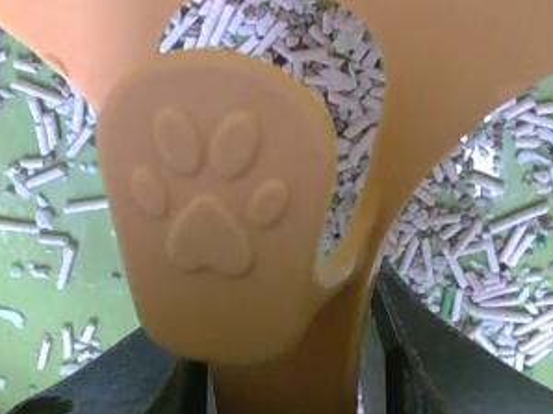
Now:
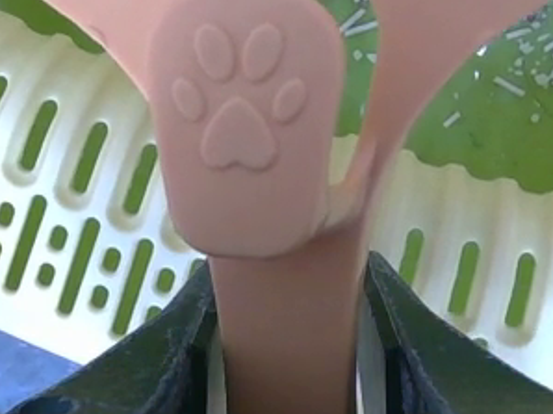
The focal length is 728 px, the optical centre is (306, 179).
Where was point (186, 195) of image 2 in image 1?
moved
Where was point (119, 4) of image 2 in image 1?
moved
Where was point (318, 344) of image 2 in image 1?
moved
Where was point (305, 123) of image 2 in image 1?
moved
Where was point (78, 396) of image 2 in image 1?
on the gripper
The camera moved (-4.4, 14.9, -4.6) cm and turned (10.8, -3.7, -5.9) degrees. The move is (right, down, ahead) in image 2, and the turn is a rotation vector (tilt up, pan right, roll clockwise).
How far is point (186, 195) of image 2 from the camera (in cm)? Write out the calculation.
In image 1: it moved, so can't triangulate
Depth by eye: about 8.4 cm
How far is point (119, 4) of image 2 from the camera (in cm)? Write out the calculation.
In image 1: it moved, so can't triangulate
Depth by eye: about 9.3 cm
